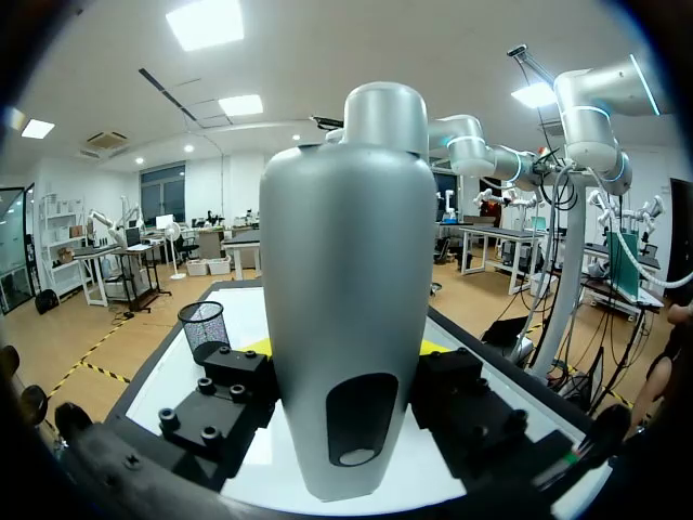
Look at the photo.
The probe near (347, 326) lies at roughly 0.06 m from the camera.
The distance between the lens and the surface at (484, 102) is 2.33 m.
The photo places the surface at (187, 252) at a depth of 4.20 m.
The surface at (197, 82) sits 1.64 m from the camera.
